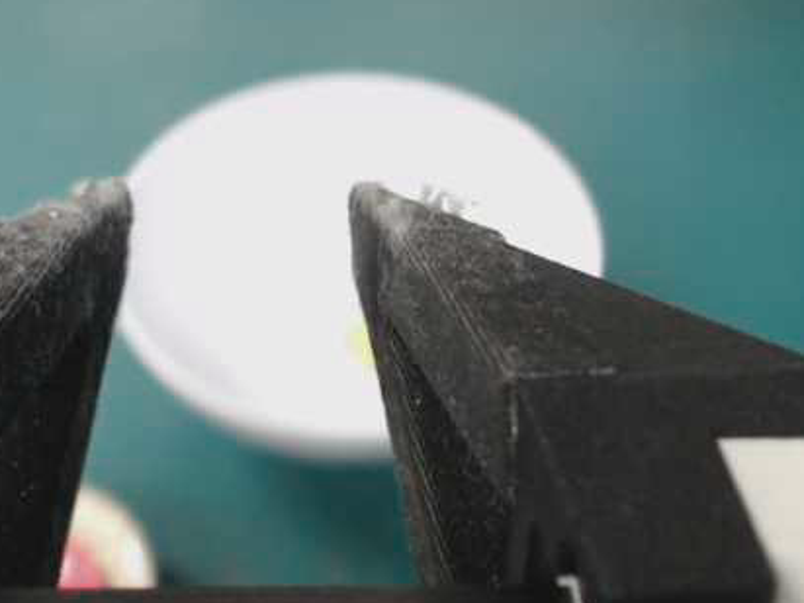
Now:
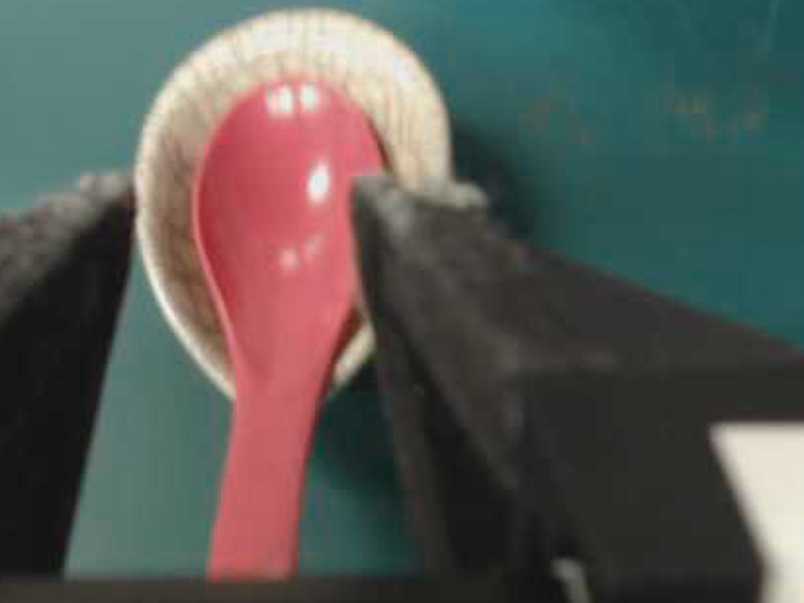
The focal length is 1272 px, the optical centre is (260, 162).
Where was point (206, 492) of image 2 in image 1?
out of view
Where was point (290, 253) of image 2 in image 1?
out of view
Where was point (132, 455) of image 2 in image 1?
out of view
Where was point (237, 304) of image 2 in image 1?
out of view
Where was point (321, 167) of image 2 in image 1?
out of view
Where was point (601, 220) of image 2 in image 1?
out of view
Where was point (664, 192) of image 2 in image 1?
out of view
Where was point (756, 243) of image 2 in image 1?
out of view
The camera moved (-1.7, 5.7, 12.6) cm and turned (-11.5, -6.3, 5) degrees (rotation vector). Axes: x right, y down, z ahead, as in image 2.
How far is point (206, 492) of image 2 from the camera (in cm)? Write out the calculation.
Match in image 1: out of view, so can't triangulate
Depth ≈ 23.9 cm
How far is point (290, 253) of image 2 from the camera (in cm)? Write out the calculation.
Match in image 1: out of view, so can't triangulate
Depth ≈ 24.2 cm
